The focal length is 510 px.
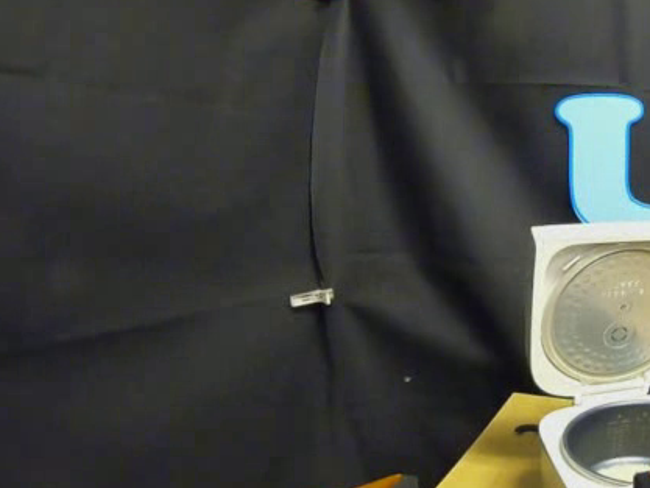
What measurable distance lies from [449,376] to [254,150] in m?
0.634

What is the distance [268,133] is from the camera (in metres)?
0.929

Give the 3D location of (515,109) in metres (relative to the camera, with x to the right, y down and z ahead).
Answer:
(0.330, -0.282, 0.828)

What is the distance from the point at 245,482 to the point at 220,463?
7.5cm

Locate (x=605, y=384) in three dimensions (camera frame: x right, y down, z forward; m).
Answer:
(0.333, 0.202, 0.519)

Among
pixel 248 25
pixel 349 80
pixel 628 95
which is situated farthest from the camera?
pixel 349 80

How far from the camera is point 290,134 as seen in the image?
3.182ft

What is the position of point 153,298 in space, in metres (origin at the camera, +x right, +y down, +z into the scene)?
(-0.279, 0.091, 0.758)

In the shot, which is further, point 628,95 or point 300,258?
point 300,258

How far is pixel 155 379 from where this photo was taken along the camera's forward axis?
2.449ft

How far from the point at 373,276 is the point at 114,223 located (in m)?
0.531

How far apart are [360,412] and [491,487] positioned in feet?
1.544

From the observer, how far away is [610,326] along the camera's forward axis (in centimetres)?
49.8

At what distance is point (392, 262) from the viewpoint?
0.994m

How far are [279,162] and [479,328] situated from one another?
1.746 ft

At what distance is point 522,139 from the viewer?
32.61 inches

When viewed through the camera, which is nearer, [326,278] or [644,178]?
[644,178]

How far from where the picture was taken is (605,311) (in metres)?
0.493

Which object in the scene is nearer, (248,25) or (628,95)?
(628,95)

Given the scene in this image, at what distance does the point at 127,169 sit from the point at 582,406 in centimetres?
74.0

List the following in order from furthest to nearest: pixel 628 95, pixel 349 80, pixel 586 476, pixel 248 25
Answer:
pixel 349 80
pixel 248 25
pixel 628 95
pixel 586 476

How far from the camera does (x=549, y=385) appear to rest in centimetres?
52.7

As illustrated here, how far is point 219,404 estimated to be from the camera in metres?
0.828
